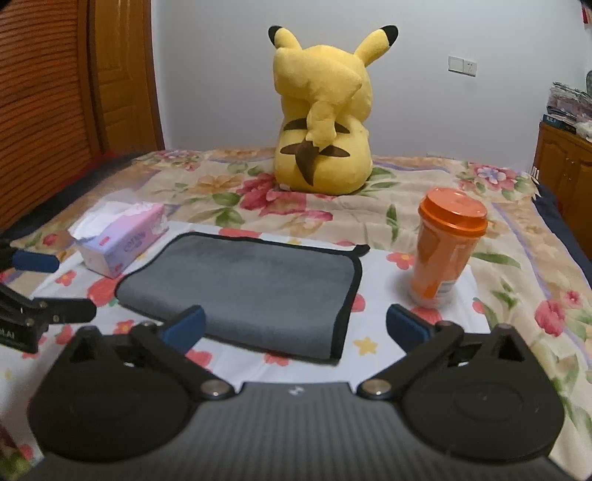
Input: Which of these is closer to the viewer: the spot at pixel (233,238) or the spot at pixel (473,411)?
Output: The spot at pixel (473,411)
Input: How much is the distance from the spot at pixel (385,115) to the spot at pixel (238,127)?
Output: 93.6 centimetres
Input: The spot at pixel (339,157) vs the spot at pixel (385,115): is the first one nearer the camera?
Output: Yes
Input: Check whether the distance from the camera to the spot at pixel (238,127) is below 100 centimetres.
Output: No
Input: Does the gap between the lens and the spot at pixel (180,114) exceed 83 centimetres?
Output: Yes
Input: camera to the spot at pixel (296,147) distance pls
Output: 59.1 centimetres
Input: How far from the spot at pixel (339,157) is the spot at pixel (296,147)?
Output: 9.9 centimetres
